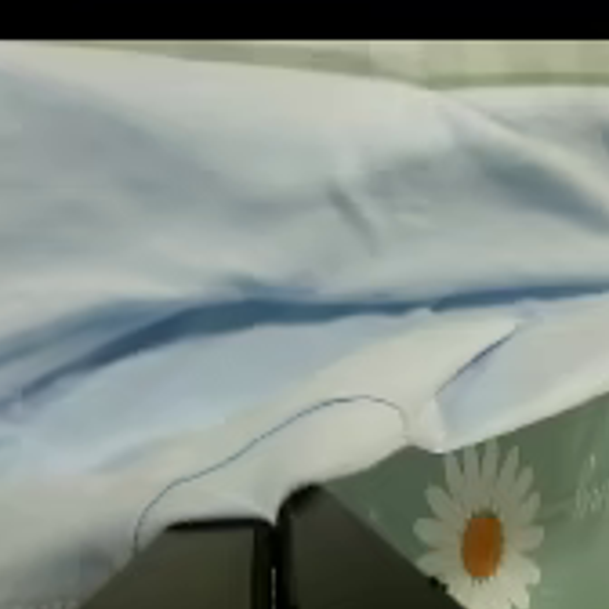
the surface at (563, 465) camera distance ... 553 mm
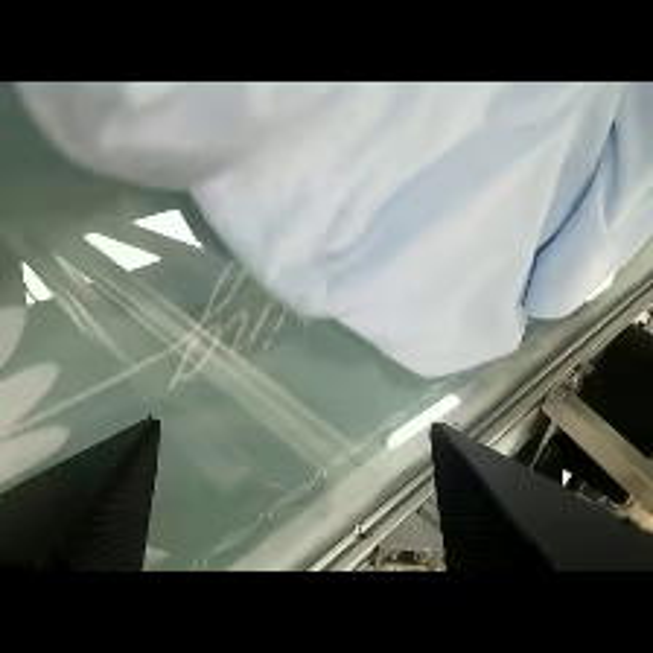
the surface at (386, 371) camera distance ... 311 mm
